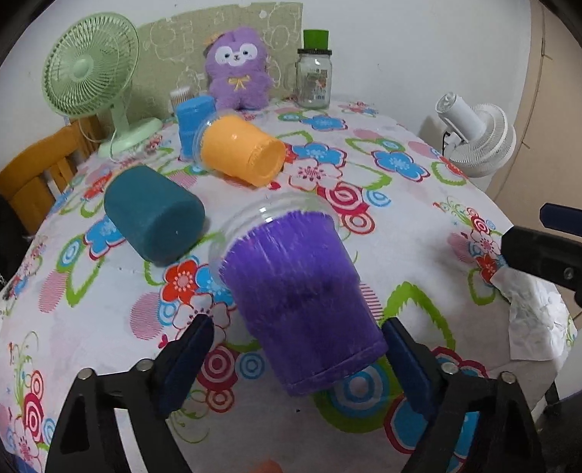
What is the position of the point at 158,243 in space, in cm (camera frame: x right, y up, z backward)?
(-9.6, -0.4, -15.1)

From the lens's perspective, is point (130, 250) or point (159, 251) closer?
point (159, 251)

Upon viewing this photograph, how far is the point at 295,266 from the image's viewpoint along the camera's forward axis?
0.09 metres

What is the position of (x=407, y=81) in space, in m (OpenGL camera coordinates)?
(0.363, 0.499, -0.558)

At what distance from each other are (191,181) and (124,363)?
0.21m

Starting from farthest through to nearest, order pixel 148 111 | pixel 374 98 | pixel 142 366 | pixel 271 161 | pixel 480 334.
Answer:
pixel 374 98, pixel 148 111, pixel 271 161, pixel 480 334, pixel 142 366

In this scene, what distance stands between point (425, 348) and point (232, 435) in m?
0.11

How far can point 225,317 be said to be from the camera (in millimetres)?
142

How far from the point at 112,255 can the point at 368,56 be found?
0.73 m

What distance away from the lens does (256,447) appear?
0.282 ft

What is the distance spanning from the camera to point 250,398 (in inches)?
4.20

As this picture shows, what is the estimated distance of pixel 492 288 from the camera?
0.15 meters

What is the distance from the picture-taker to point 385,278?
162mm

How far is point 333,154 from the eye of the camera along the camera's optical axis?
29.6cm

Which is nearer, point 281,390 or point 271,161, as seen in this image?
point 281,390

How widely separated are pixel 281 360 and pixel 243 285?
1.40 inches

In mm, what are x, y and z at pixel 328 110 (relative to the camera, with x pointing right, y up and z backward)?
(78, 275, -455)

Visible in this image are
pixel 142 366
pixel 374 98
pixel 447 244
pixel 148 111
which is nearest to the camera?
pixel 142 366

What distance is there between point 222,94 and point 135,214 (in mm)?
401

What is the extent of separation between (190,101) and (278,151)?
0.532ft

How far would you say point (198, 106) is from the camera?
0.806 feet

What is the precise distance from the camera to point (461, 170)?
1.918ft

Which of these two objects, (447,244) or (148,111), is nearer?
(447,244)
